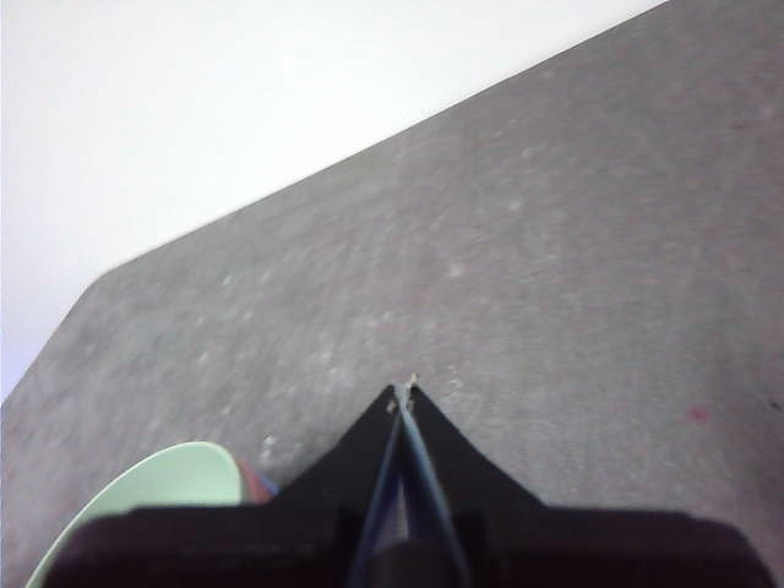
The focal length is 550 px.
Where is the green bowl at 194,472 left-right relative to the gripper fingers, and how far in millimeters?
Left: 132 millimeters.
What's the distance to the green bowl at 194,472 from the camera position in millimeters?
351 millimeters.
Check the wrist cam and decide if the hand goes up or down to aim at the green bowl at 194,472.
Down.
